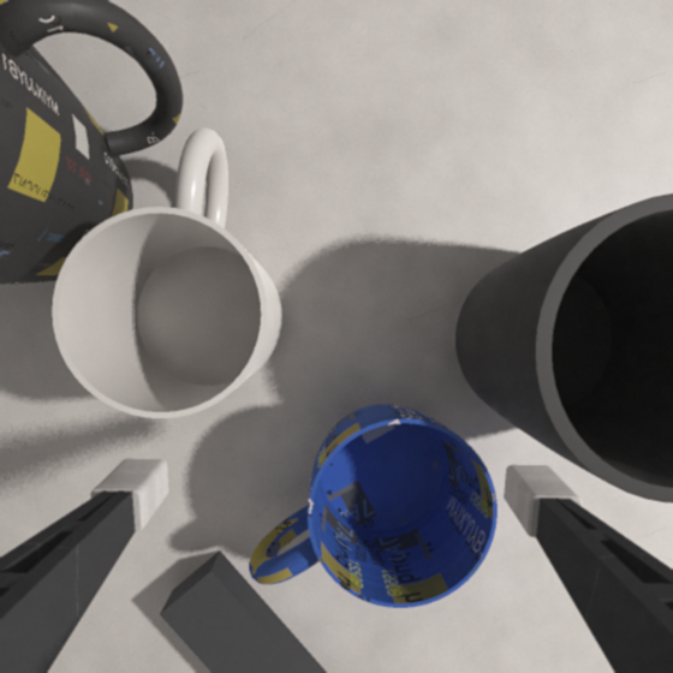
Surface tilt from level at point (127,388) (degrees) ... 90°
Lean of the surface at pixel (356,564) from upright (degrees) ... 2°
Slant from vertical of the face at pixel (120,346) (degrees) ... 0°
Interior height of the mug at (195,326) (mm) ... 70 millimetres
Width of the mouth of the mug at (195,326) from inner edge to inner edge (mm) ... 68 millimetres
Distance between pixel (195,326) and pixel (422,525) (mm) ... 148 millimetres
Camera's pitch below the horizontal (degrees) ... 87°
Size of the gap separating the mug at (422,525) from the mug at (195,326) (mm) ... 42 millimetres
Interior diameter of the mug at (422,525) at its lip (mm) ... 70 millimetres
